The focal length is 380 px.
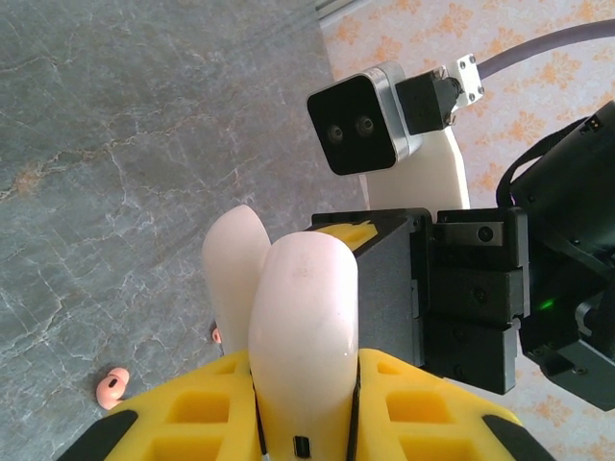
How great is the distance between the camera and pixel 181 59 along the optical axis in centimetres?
35.5

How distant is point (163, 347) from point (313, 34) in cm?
58.8

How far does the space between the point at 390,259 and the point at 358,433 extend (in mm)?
77

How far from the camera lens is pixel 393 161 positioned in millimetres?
160

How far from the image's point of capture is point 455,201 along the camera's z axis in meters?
0.165

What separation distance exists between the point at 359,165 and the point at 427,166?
30mm

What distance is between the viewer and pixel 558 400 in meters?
0.671

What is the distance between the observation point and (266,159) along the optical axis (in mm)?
445

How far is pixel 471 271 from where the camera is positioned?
143 mm

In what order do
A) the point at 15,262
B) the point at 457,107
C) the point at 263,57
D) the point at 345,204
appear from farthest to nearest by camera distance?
the point at 345,204
the point at 263,57
the point at 15,262
the point at 457,107

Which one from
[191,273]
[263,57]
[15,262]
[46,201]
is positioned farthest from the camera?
[263,57]

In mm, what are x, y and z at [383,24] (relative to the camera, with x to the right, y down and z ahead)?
(152, -388, 703)

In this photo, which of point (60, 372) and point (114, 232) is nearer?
point (60, 372)

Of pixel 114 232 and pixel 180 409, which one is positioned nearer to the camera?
pixel 180 409

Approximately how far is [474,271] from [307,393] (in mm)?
101

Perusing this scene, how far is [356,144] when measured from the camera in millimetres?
168

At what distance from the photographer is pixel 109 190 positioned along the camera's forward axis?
10.36 inches

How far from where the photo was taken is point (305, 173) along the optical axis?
0.521 metres

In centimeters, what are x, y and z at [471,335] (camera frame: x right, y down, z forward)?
(6.3, 3.9, 14.0)

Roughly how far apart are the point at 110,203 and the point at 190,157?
9.7cm

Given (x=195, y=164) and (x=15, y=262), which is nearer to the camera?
(x=15, y=262)

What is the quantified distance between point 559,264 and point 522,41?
0.564m

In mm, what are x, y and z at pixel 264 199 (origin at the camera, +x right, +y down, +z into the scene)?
(-43, -36, 426)
